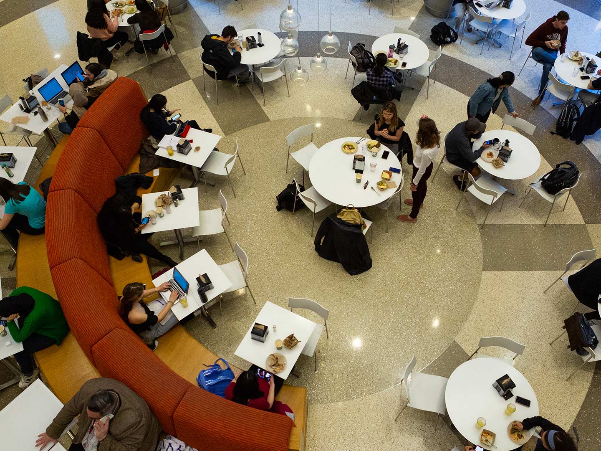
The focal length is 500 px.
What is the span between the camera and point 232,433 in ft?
15.9

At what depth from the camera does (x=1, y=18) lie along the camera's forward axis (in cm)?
1094

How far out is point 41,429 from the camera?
513cm

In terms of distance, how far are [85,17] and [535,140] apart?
363 inches

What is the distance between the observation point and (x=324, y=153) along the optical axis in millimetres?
7259

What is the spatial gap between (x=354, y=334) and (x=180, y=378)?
7.28 feet

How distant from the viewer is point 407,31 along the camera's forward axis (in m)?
9.16

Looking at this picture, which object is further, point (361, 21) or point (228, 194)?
point (361, 21)

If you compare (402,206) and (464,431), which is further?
(402,206)

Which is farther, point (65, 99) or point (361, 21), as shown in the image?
point (361, 21)

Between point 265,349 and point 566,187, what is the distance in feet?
15.7

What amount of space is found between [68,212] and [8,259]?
1879 millimetres

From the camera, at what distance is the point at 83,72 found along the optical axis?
8.40 metres

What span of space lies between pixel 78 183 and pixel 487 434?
549cm

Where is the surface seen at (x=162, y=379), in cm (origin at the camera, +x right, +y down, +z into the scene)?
(-137, 153, 514)

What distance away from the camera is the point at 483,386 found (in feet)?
17.2

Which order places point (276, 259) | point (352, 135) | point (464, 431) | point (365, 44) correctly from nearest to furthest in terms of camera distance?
point (464, 431) < point (276, 259) < point (352, 135) < point (365, 44)

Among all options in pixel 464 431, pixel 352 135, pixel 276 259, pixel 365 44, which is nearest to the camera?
pixel 464 431

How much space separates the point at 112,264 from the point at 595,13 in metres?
11.4

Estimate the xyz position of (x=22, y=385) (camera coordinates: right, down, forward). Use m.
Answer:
(-3.21, 1.85, 6.06)

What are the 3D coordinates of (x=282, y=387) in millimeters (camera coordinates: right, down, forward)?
(-200, 1842, 5807)

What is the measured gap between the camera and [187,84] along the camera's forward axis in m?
9.53

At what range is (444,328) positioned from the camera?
6371mm
